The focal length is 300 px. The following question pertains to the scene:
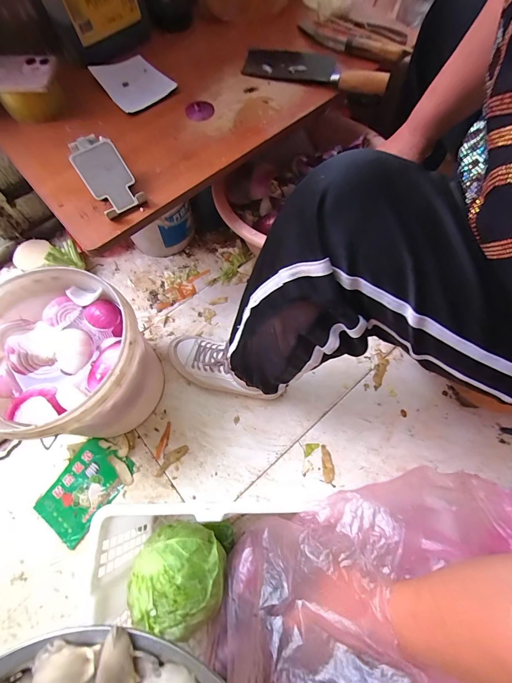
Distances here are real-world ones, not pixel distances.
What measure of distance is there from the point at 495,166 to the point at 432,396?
537 millimetres

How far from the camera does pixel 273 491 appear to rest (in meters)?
0.55

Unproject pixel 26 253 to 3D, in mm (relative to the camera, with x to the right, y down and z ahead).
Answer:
(-576, -220, 749)

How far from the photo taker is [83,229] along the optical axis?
0.45 meters

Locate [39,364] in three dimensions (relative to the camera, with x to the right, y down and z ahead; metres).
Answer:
(-0.323, 0.034, 0.444)

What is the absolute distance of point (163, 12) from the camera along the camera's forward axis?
0.63 meters

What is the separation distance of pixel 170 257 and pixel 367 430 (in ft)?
2.00

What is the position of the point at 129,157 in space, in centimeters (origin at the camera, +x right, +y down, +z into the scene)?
(-21.6, -31.3, 50.8)

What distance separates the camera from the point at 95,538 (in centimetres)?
39.2

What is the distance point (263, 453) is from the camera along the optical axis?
578 mm

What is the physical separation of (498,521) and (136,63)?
1.00 meters

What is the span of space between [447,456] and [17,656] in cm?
64.8

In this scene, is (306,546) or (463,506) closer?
(306,546)

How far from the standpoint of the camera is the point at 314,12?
644mm

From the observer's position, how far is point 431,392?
61.6 cm

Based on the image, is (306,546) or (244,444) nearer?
(306,546)

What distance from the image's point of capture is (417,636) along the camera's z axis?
0.25 metres

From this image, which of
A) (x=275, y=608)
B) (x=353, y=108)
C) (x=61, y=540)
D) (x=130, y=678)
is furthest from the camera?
(x=353, y=108)

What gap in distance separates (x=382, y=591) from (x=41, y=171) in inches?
28.25

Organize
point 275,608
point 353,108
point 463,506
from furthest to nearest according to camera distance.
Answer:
point 353,108
point 463,506
point 275,608

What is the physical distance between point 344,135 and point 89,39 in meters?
0.54

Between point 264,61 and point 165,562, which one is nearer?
point 165,562

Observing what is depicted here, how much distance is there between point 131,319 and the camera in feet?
1.44
